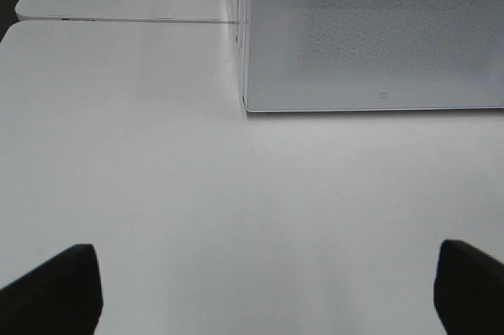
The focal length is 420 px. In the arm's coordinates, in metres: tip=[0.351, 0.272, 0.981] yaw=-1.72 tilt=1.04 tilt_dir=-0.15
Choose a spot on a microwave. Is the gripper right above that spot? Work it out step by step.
Microwave: pixel (383, 48)
Where the gripper would land: below the picture
Offset right in the picture ~ 0.130 m
Offset up in the picture ~ 0.345 m
Picture right, in the arm's axes = (cos(yaw), sin(yaw)) = (cos(-1.72), sin(-1.72)) = (-0.149, -0.989)
Picture up, in the arm's axes = (-sin(yaw), cos(yaw)) = (0.989, -0.149)
Move = offset right * picture right + offset up * picture up = 0.130 * (-0.149, -0.989) + 0.345 * (0.989, -0.149) = (0.322, -0.180) m
New position = tip + move = (0.351, 0.272) + (0.322, -0.180) = (0.673, 0.092) m
Length of the move = sqrt(0.322**2 + (-0.180)**2) = 0.369 m
Lined up (within 0.02 m)? 0.369 >= 0.02, so no
